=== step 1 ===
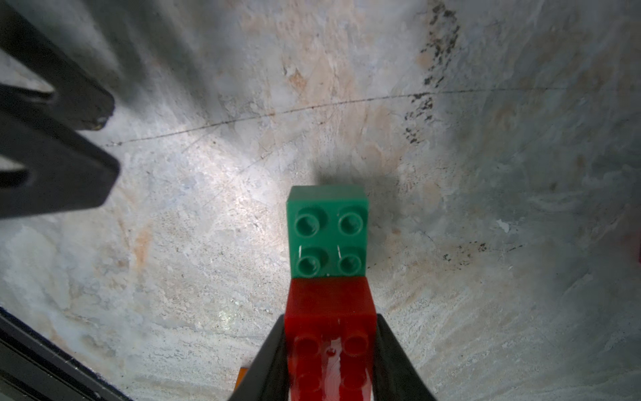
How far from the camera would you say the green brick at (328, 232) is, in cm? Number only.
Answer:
8.7
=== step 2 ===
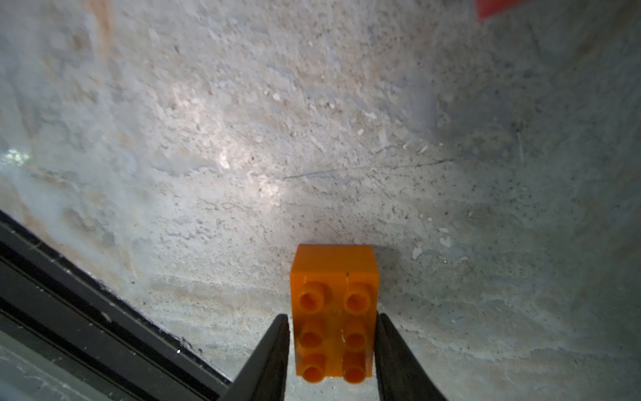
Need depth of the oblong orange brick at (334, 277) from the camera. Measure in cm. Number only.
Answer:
7.9
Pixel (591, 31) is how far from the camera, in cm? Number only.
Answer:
7.2
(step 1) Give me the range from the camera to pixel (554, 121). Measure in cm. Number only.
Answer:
11.8
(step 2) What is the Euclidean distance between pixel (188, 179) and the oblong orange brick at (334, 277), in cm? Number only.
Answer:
6.8
